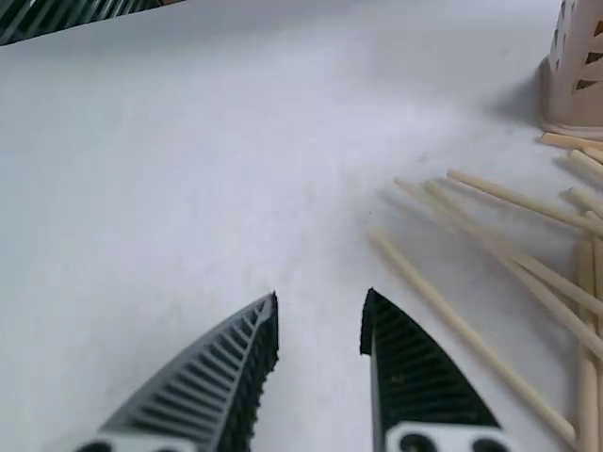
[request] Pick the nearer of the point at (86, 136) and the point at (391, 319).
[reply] The point at (391, 319).
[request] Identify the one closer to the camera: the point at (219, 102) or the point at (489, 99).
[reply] The point at (489, 99).
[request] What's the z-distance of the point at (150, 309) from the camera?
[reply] 226 millimeters.
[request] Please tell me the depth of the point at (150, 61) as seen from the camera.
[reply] 359 millimeters.
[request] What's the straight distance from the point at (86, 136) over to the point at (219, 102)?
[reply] 107 millimeters.
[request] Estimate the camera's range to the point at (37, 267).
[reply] 262 millimeters.
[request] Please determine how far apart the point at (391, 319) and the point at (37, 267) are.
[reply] 236 millimeters.
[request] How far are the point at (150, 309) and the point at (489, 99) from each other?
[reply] 223 millimeters.
